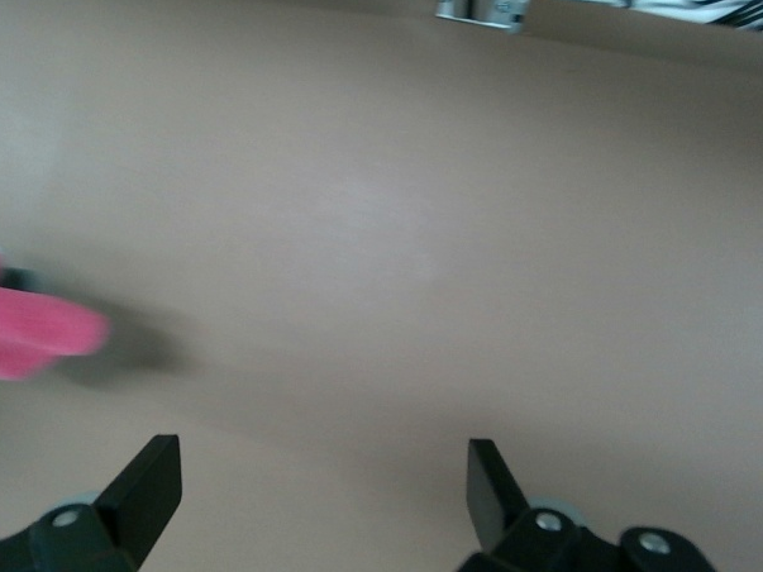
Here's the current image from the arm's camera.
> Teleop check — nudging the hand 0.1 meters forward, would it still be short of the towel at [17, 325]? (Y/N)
Y
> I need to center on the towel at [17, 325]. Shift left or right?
left
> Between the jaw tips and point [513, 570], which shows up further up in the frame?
the jaw tips
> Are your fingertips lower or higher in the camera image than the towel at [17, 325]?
lower
